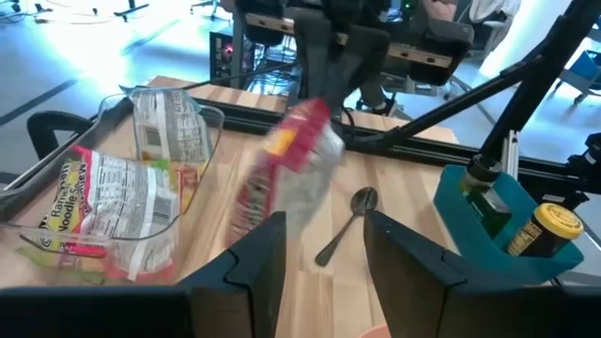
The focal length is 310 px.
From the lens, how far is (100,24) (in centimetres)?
352.1

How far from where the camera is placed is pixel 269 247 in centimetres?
7.6

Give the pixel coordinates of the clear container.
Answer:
(183, 127)

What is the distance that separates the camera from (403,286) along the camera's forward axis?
3.00 inches

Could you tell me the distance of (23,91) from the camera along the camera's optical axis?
2.20 meters

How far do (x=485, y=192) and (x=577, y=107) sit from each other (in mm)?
4402

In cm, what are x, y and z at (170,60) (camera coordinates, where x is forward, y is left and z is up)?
(303.5, 132.4, 112.0)

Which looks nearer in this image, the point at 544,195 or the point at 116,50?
the point at 544,195

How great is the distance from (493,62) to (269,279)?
13.739ft

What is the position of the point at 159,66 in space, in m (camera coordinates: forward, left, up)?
(2.895, 1.372, 1.015)

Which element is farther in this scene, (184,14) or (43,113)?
(184,14)

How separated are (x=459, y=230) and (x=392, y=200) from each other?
0.369 feet

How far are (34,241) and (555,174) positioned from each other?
877 millimetres

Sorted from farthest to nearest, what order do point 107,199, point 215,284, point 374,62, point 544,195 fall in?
point 544,195, point 107,199, point 374,62, point 215,284

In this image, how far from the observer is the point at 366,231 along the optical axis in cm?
10.4

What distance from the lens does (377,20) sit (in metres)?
0.23

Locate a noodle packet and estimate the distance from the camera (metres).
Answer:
(94, 203), 0.279 metres

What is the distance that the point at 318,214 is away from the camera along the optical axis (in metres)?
0.47

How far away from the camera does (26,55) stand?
2634mm
